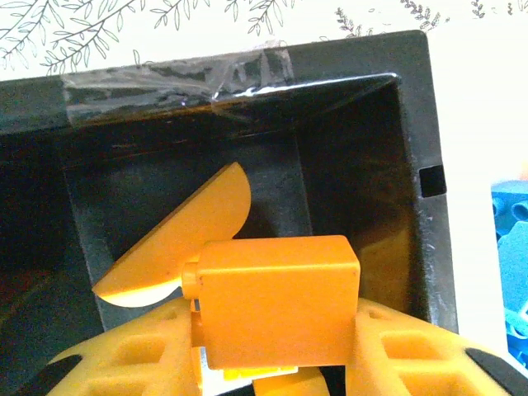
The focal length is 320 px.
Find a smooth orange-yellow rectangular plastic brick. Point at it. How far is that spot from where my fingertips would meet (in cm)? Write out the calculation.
Where the fingertips would meet: pixel (273, 316), depth ≈ 9.4 cm
Smooth orange-yellow rectangular plastic brick: pixel (277, 297), depth ≈ 7.6 cm
Forward = object depth - fingertip depth = 7.6 - 9.4 = -1.8 cm
Right of the fingertips ≈ 0.1 cm
Down from the fingertips ≈ -1.1 cm
Total distance = √(forward² + right² + down²) = √((-1.8)² + 0.1² + (-1.1)²) = 2.1 cm
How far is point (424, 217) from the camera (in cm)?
7.7
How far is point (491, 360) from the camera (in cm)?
6.0
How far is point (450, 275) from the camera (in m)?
0.079
